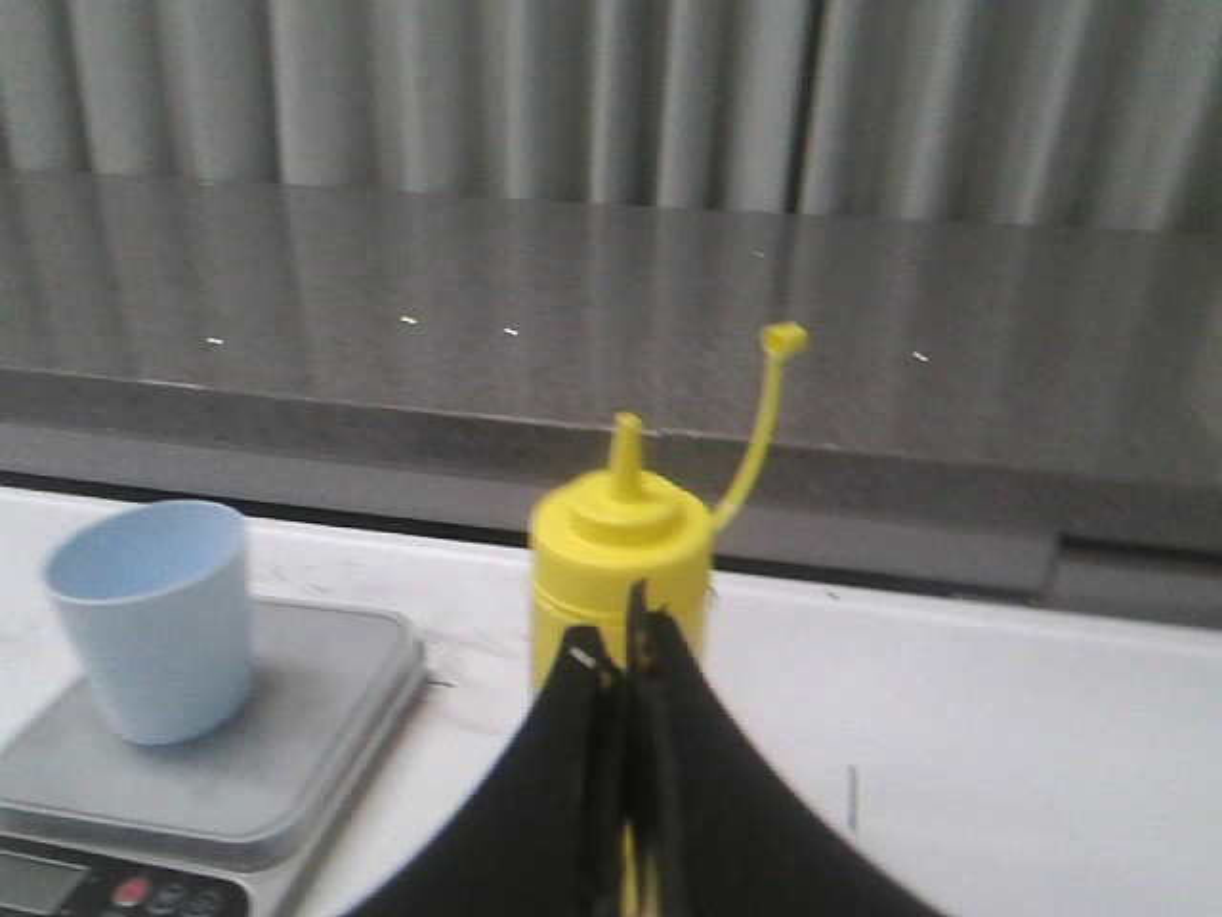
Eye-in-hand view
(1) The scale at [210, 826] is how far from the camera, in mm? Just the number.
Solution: 358
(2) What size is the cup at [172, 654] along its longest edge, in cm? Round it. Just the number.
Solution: 10
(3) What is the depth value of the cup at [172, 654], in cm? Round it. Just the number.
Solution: 37
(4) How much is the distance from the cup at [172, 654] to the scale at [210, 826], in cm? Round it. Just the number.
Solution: 7
